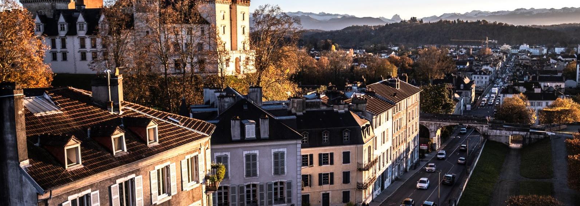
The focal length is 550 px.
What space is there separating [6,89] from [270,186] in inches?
896

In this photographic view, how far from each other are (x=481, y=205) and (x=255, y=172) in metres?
26.6

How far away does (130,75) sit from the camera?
206 ft

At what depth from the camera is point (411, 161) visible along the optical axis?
7271cm

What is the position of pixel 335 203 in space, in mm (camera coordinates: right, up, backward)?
(4180, -9247, -50560)

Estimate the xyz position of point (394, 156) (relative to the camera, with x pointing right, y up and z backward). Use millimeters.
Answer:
(11787, -6005, -62217)

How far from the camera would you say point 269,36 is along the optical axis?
74.8 metres

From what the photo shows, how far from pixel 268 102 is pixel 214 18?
34729 mm

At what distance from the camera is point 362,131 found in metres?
49.2

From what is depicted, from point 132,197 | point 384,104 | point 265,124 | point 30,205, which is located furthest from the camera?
point 384,104

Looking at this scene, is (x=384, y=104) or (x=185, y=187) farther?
(x=384, y=104)

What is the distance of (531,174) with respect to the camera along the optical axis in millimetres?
67572

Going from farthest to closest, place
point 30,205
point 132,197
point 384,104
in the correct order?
point 384,104 > point 132,197 > point 30,205

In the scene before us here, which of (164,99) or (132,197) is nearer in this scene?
(132,197)

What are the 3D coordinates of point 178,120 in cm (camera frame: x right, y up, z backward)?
(-596, -94, -2939)

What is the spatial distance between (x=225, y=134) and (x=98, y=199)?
16329 mm

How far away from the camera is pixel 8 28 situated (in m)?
52.9

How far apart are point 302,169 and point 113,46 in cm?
3085

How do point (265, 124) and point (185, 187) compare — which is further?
point (265, 124)

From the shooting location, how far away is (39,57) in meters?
58.5

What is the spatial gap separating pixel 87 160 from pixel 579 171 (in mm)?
48014

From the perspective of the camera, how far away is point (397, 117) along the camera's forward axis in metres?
64.2

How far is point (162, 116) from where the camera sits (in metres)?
29.4
